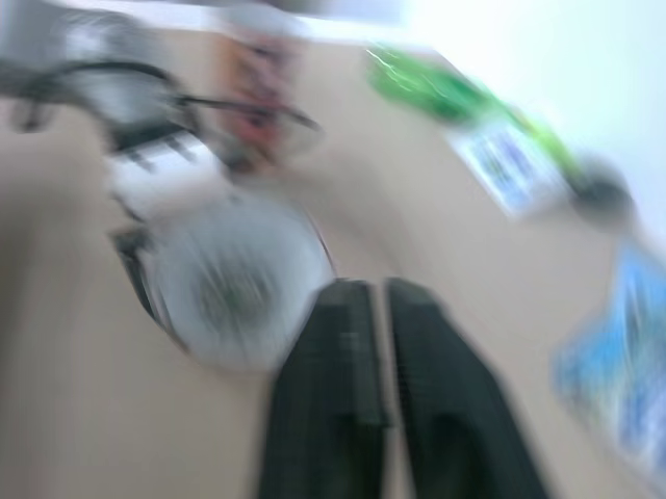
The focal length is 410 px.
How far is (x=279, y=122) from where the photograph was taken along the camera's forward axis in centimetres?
37.5

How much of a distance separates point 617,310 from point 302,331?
0.45 m

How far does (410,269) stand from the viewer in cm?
37.7

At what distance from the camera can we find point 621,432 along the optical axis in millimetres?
309

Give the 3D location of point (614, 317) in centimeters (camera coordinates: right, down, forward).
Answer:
(27.8, 6.6, 39.9)

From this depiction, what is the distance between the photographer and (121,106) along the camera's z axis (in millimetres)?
234

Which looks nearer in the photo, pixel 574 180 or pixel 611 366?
pixel 611 366

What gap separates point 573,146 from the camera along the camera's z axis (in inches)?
22.75

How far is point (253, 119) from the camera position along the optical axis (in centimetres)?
36.1

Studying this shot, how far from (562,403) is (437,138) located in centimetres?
35.9

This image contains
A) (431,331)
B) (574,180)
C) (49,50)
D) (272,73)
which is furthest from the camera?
(574,180)

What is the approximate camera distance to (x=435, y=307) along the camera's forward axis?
0.268ft

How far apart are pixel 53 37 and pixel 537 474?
29.9 cm

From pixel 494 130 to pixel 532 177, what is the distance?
0.302 feet

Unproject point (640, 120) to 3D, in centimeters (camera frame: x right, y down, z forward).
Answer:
(38.5, -16.5, 50.6)

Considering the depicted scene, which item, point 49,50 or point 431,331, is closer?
point 431,331

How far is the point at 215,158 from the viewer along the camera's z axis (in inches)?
8.57

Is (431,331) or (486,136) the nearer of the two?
(431,331)

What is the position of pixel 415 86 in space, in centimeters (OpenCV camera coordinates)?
(11.8, -24.1, 59.3)

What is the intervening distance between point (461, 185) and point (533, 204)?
90 mm

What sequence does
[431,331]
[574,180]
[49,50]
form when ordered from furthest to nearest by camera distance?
[574,180] → [49,50] → [431,331]

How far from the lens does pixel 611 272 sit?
446 mm

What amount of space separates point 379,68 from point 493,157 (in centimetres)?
24.4
